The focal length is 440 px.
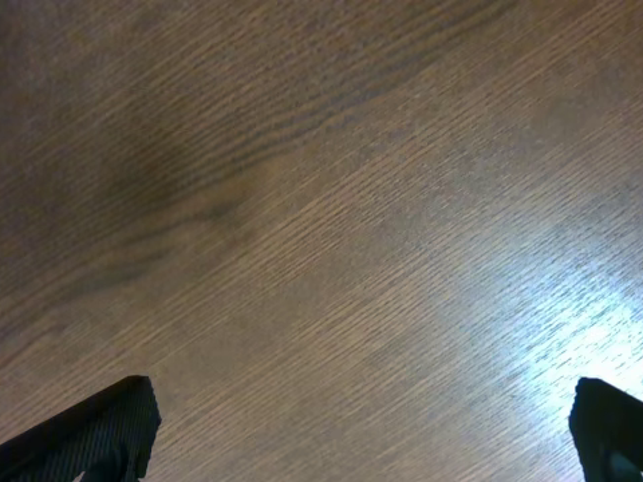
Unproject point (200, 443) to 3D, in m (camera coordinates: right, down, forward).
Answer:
(-0.059, 0.100, 0.219)

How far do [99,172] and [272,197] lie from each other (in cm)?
8.0

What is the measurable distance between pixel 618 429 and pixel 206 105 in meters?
0.195

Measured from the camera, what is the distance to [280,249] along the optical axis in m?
0.210

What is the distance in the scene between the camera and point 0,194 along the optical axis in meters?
0.212

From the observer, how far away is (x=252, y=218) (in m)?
0.209

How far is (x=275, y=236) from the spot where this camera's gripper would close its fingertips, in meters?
0.124

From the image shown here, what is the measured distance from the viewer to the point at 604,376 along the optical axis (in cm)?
21.1

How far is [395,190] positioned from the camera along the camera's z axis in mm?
206

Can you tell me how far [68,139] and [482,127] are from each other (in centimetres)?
19.3

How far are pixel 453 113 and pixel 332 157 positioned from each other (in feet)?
0.201

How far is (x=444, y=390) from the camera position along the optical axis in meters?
0.213

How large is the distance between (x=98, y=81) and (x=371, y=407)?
7.92 inches

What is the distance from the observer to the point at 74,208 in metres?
0.211

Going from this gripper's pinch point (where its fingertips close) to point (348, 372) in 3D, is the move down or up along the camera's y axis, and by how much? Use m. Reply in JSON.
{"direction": "down", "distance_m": 0.030}

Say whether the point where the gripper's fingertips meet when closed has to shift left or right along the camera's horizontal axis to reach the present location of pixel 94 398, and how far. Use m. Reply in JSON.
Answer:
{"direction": "left", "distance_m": 0.050}

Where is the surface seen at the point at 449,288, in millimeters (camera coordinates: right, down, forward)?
(63, 23, 209)

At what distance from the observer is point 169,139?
0.207 m

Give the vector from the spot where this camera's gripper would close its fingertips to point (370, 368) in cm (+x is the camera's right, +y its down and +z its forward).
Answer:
(1.6, 2.9, 11.9)

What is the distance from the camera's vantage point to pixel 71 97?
20.7 cm

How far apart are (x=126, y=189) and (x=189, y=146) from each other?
3.5cm

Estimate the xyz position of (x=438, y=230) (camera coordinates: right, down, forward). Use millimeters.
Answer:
(57, -5, 207)
